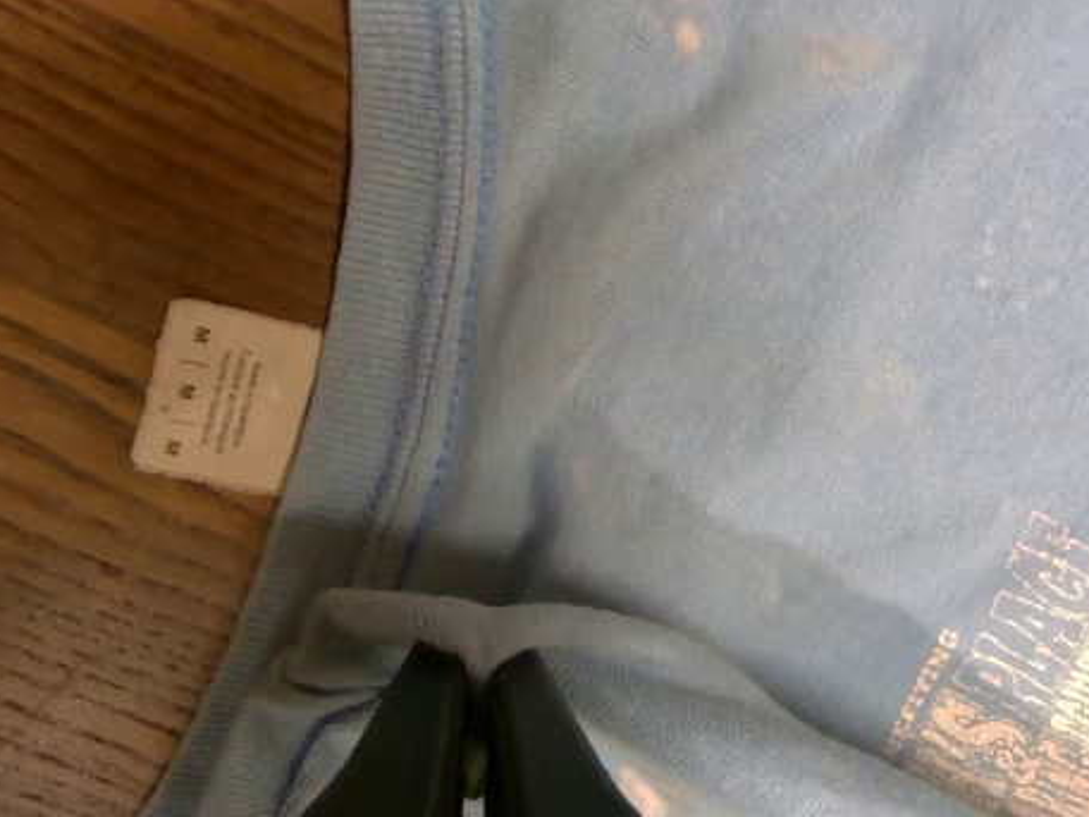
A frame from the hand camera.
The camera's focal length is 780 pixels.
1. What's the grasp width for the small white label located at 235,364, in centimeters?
2.3
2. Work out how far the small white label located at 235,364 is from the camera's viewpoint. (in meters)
0.117
